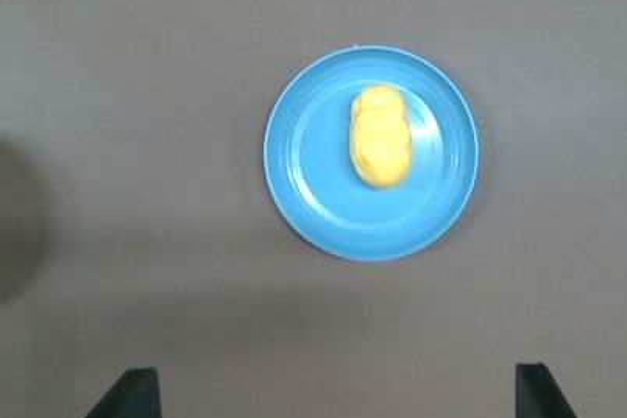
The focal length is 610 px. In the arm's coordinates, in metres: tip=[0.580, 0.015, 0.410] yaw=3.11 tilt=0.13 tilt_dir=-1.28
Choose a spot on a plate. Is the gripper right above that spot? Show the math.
Plate: at (306, 195)
Spot straight below the gripper: (381, 224)
Error right in the image ~ -0.070 m
Error up in the image ~ 0.028 m
Image right, in the arm's axes = (cos(yaw), sin(yaw)) = (cos(3.11), sin(3.11)) = (-1.000, 0.032)
Image up, in the arm's axes = (-sin(yaw), cos(yaw)) = (-0.032, -1.000)
Move = error right * image right + error up * image up = -0.070 * (-1.000, 0.032) + 0.028 * (-0.032, -1.000) = (0.069, -0.030) m
Target = tip + move = (0.580, 0.015) + (0.069, -0.030) = (0.649, -0.015) m
Distance to move = sqrt(0.069**2 + (-0.030)**2) = 0.075 m
Lined up (within 0.02 m)? 0.075 >= 0.02, so no
